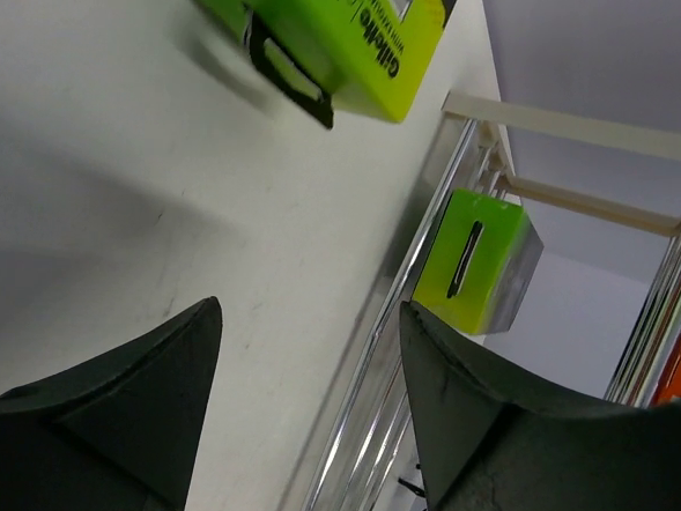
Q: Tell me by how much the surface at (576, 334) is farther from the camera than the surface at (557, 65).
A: 0.523 m
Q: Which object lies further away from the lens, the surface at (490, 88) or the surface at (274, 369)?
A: The surface at (490, 88)
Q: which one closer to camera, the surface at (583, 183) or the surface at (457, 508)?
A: The surface at (457, 508)
